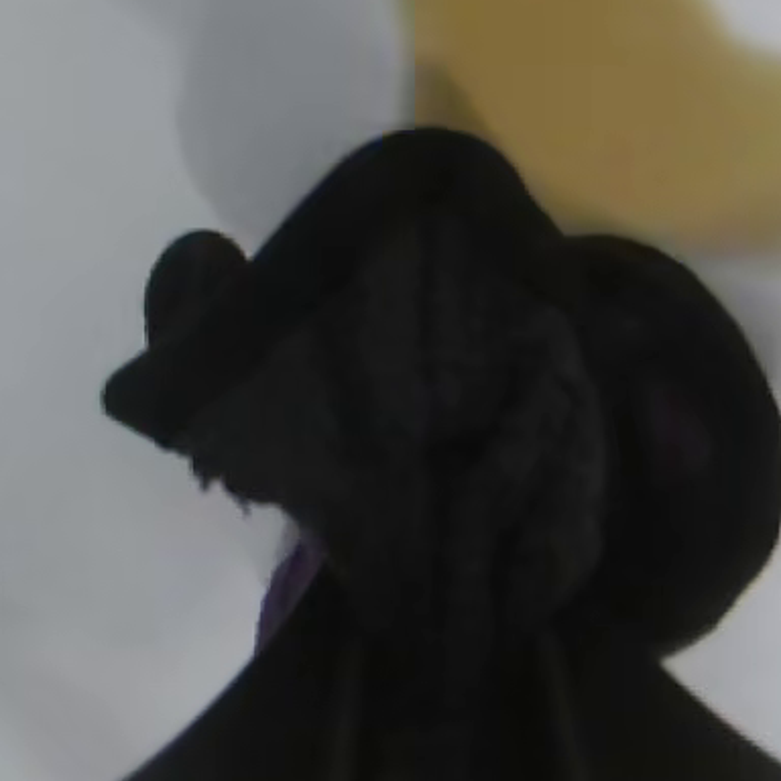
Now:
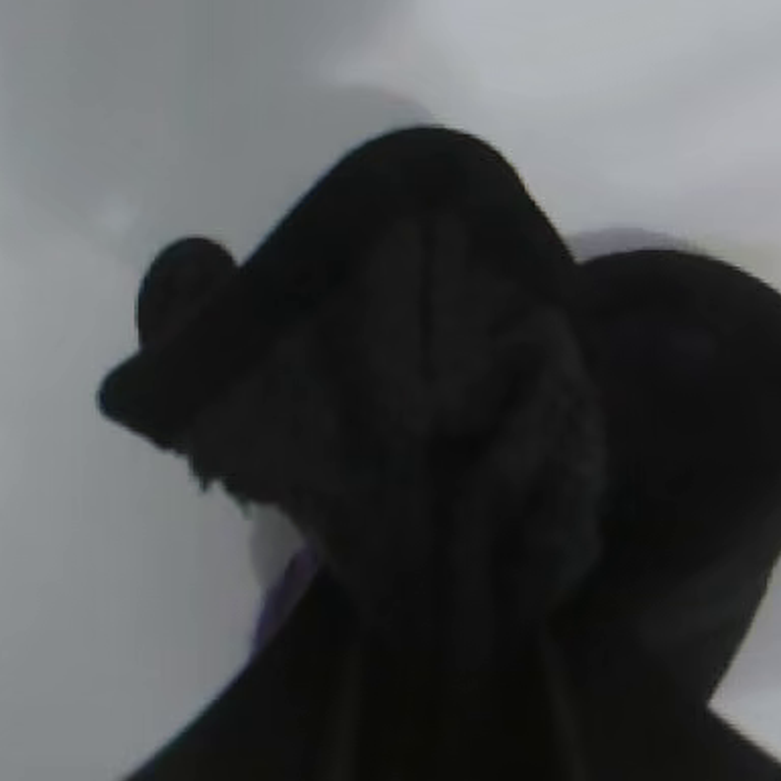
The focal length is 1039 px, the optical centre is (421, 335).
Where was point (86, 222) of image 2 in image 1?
out of view
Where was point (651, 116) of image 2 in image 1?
out of view
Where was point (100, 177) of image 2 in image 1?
out of view
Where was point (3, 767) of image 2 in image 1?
out of view
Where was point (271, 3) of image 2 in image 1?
out of view
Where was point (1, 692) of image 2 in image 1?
out of view
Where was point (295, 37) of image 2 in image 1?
out of view
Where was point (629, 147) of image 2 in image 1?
out of view
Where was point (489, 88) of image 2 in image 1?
out of view
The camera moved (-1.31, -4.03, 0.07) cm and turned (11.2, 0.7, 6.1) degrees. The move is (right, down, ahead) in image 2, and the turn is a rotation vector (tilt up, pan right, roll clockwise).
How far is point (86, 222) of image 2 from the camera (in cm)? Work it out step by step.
Match in image 1: out of view, so can't triangulate
Estimated depth ≈ 16.3 cm
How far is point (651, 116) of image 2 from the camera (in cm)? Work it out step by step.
Match in image 1: out of view, so can't triangulate
Estimated depth ≈ 14.2 cm
